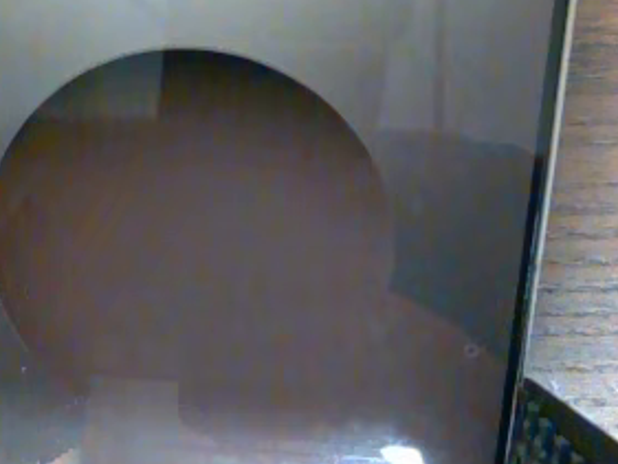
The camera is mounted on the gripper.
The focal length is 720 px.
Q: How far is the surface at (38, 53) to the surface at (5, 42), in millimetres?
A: 4 mm.
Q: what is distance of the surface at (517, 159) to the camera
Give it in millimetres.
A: 85 mm.
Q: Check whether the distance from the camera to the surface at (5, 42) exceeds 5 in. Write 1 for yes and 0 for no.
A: 0
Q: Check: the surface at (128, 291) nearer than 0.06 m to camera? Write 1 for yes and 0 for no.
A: 0
